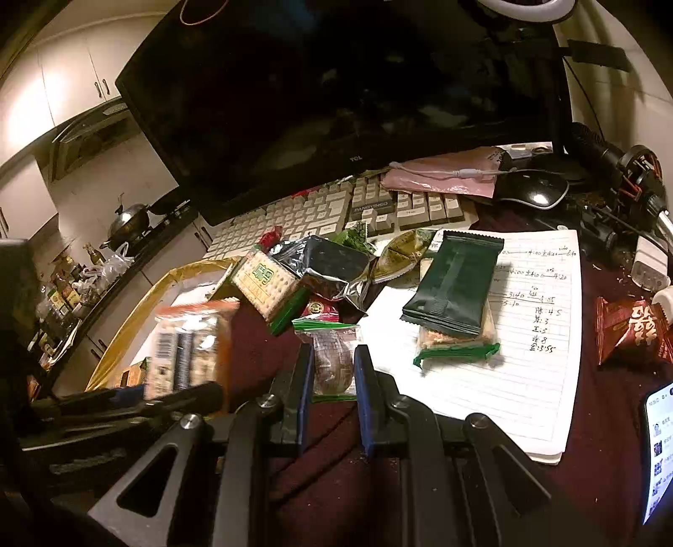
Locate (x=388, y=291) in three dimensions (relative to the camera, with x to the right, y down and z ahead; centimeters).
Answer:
(4.5, 0.5, 21.7)

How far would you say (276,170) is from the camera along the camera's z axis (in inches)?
15.57

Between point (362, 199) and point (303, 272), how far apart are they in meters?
0.162

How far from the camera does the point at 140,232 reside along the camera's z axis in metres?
1.042

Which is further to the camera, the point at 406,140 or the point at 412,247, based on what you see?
the point at 406,140

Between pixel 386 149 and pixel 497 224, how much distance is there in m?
0.200

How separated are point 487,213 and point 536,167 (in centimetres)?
10.2

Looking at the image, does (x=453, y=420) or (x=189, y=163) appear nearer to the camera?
(x=453, y=420)

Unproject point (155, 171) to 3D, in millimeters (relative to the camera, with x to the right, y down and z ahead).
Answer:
(-1206, -769, 1321)

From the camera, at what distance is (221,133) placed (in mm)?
353

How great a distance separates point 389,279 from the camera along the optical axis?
0.696ft

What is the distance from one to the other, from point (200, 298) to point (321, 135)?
1.004 feet

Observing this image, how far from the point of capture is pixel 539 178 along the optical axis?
18.8 cm

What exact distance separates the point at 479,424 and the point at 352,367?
7.1 centimetres

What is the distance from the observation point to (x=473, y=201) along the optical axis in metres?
0.258

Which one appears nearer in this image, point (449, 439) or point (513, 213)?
point (449, 439)

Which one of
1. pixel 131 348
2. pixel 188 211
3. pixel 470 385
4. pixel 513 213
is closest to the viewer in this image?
pixel 470 385

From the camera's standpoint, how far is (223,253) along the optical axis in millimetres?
397

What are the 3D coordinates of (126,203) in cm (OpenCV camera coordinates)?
(-127.3, -50.7, 115.6)

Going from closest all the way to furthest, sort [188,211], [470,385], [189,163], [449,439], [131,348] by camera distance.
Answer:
[449,439], [470,385], [131,348], [189,163], [188,211]

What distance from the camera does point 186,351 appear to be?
147mm

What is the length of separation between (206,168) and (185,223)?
84.0 cm

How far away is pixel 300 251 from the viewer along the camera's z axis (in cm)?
23.9
